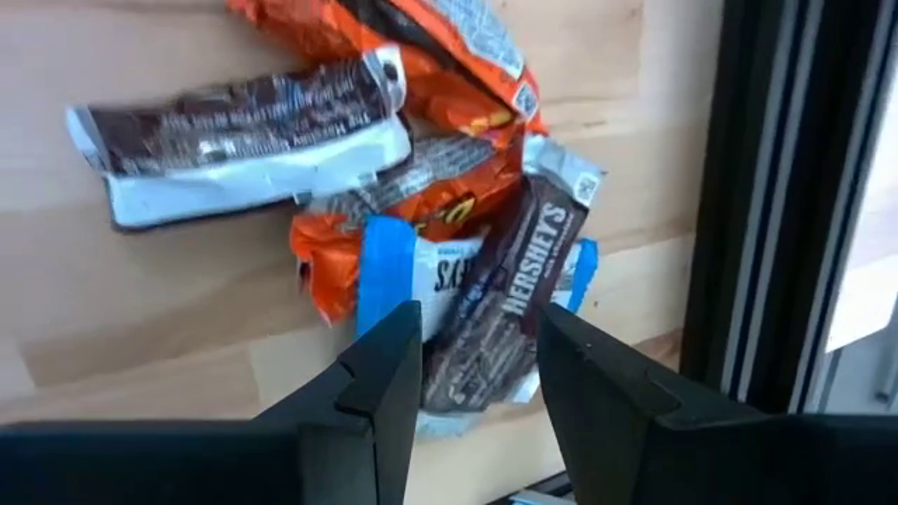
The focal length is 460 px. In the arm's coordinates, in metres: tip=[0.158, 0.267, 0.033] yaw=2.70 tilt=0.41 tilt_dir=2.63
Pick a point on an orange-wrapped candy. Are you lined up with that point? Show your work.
Orange-wrapped candy: pixel (451, 187)
Spot straight below the gripper: (467, 304)
Gap right in the image: about 0.000 m
Gap up in the image: about 0.029 m
Image right, in the arm's axes = (cos(yaw), sin(yaw)) = (cos(2.70), sin(2.70)) = (-0.904, 0.427)
Image up, in the arm's axes = (-sin(yaw), cos(yaw)) = (-0.427, -0.904)
Move = gap right * image right + gap up * image up = 0.000 * (-0.904, 0.427) + 0.029 * (-0.427, -0.904) = (-0.012, -0.026) m
New position = tip + move = (0.158, 0.267) + (-0.012, -0.026) = (0.146, 0.241) m
Length of the move = sqrt((-0.012)^2 + (-0.026)^2) = 0.029 m
Lined up (within 0.02 m)? 0.029 >= 0.02, so no
